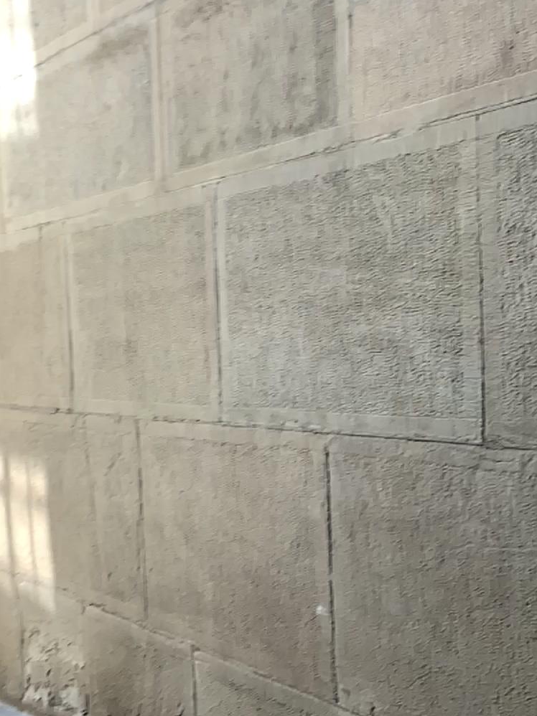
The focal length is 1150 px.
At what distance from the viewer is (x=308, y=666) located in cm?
385

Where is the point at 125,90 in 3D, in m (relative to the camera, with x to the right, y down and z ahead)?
(-0.59, -1.11, 4.83)

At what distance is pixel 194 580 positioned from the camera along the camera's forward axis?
4.46 meters

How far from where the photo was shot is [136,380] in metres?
4.80

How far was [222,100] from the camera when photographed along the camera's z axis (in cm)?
418

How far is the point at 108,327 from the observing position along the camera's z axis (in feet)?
16.4

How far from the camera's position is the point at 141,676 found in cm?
490

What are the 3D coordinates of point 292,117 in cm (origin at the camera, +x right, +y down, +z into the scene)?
(8, -79, 381)

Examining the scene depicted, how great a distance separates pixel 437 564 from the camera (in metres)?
3.30

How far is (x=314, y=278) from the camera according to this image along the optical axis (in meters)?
3.73

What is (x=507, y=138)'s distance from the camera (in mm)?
3005

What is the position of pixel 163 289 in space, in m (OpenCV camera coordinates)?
(-0.42, -0.27, 4.58)
